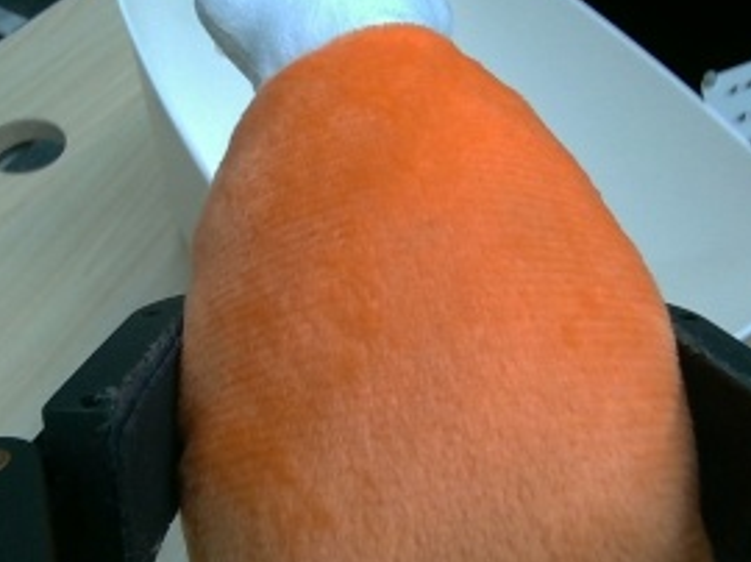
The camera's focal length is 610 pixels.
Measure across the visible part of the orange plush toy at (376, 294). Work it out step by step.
Physical size ≈ 5.7 cm
Edge pixels: (187, 294), (657, 294)
Apparent size = 657 - 187 = 470 px
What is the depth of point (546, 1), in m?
0.286
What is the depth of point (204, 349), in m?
0.071
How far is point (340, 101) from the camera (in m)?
0.073
